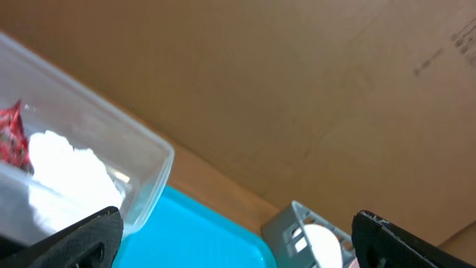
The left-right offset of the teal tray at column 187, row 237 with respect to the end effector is 8.6 cm to the left.
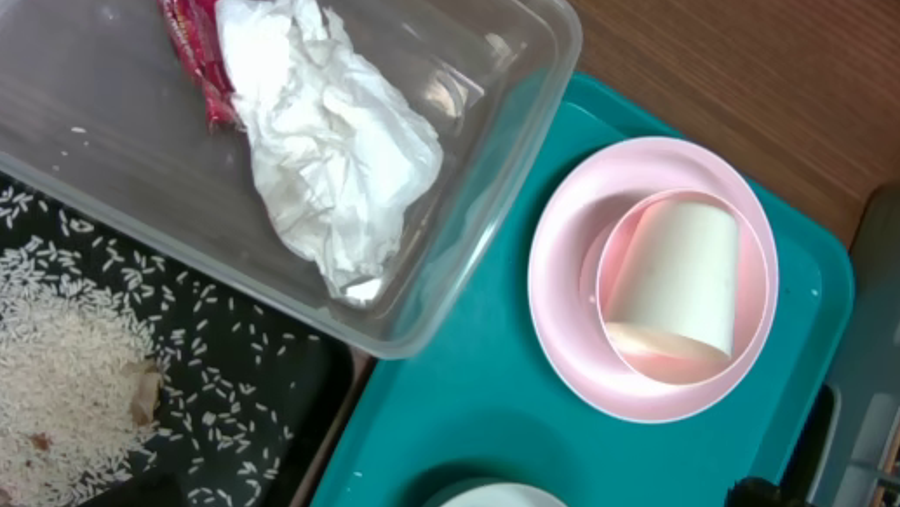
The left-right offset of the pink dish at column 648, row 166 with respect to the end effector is 12.7 cm to the right.
